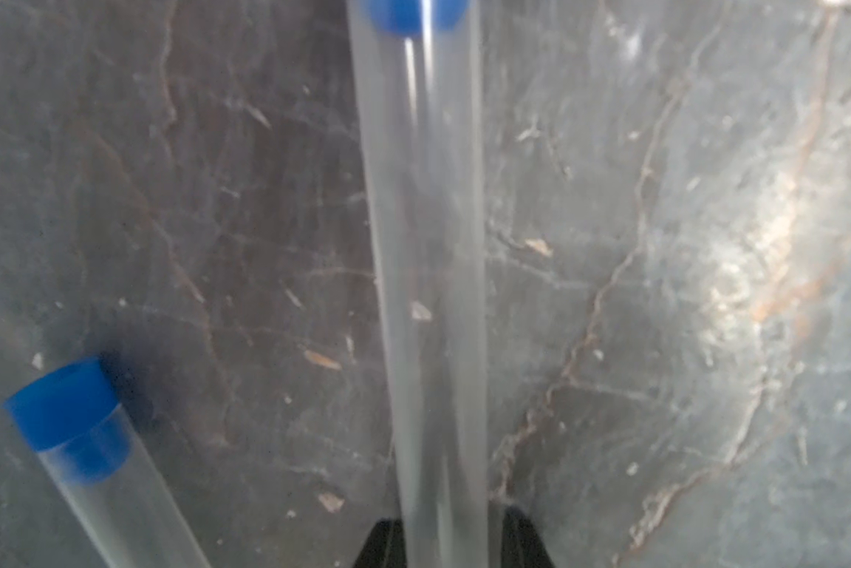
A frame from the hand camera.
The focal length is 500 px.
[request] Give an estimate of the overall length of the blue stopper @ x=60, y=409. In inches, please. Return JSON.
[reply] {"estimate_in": 0.9}
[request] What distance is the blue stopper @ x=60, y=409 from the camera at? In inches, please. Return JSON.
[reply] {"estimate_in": 3.7}
